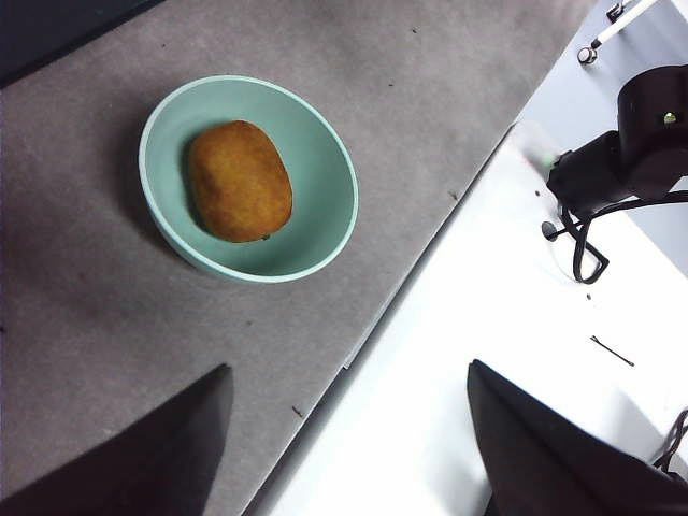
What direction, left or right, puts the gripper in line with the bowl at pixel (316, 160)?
left
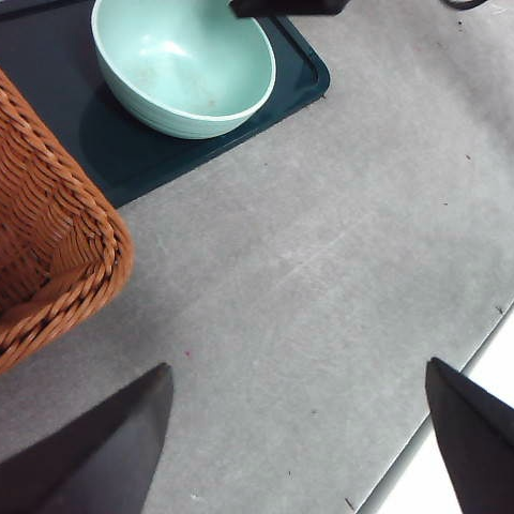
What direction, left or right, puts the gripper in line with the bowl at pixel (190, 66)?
left
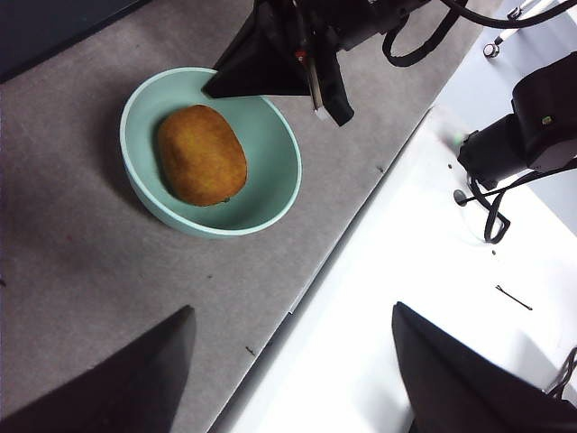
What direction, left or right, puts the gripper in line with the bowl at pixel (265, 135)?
left
